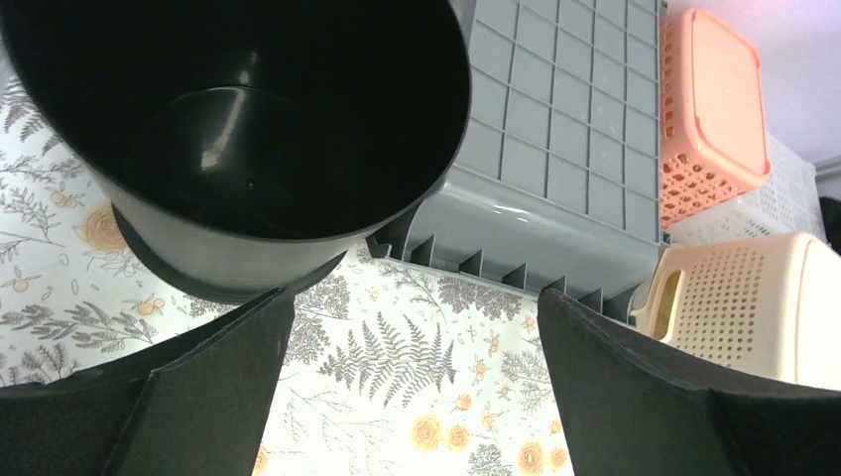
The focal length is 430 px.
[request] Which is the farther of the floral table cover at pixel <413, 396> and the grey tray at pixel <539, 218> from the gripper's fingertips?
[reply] The floral table cover
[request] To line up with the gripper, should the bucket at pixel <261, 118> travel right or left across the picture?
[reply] Right
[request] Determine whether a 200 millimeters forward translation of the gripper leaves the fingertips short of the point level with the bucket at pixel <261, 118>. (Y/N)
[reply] Y
